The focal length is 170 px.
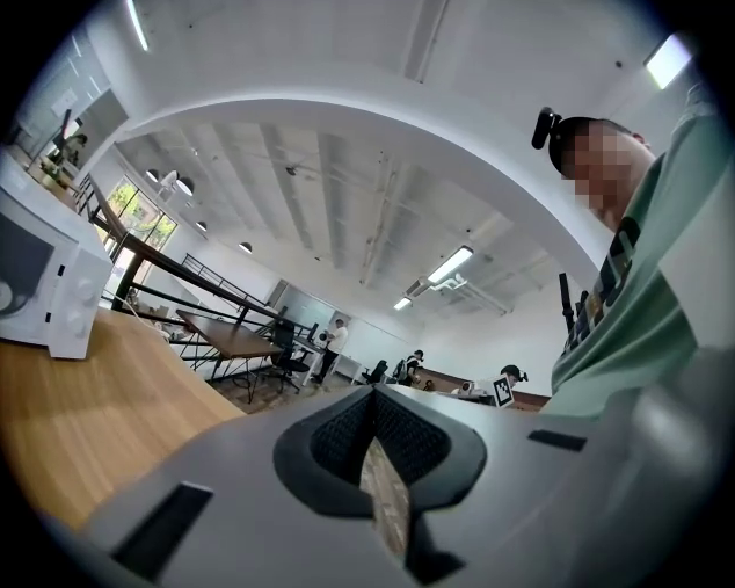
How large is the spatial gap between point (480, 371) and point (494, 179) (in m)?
3.30

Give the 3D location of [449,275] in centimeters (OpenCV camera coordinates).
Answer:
(144.4, -33.4, 293.3)

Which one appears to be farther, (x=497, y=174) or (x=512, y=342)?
(x=512, y=342)

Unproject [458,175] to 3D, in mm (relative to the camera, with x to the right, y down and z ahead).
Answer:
(498, -656, 802)

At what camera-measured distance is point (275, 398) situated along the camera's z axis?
199.6 centimetres

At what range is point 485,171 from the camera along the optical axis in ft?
2.30

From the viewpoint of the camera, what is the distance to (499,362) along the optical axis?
8.208ft

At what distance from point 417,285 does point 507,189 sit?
114.15 inches

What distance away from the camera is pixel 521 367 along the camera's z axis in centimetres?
203.4

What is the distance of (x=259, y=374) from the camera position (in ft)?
7.89

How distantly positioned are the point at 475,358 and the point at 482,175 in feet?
11.28

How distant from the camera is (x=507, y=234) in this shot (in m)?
2.01

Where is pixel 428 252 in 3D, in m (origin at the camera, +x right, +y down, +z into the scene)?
(1.231, -0.852, 3.409)

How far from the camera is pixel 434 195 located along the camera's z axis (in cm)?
232.2

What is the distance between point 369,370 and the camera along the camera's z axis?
17.749 ft

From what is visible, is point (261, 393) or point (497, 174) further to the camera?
point (261, 393)

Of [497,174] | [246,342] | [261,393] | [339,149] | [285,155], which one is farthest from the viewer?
[285,155]

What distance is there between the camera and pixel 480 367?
286.9 cm

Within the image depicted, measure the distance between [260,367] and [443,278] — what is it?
3546 mm

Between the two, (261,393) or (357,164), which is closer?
(261,393)

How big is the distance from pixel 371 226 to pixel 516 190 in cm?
328.2

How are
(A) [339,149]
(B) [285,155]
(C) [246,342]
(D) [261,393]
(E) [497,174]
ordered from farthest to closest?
(B) [285,155] > (A) [339,149] > (D) [261,393] > (C) [246,342] > (E) [497,174]

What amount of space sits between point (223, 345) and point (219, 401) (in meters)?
0.69
